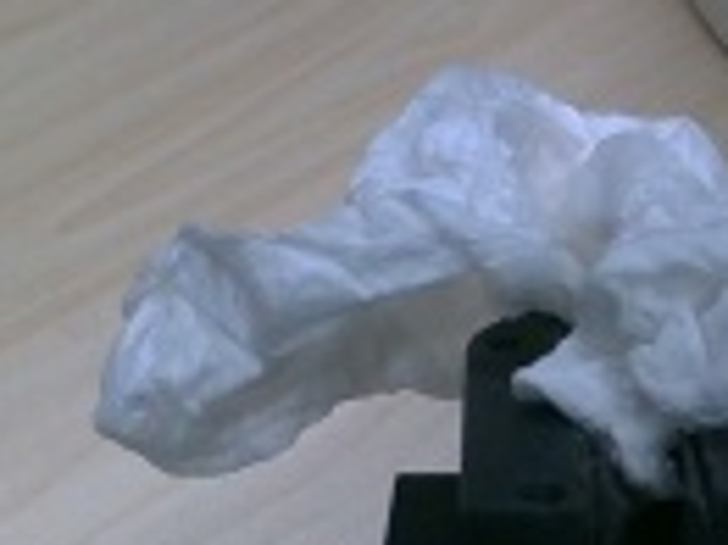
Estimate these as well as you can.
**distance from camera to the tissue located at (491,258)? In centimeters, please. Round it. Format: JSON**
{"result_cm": 11}

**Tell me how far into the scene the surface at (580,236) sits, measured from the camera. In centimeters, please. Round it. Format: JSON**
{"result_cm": 11}

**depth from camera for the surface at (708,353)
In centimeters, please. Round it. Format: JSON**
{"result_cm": 9}

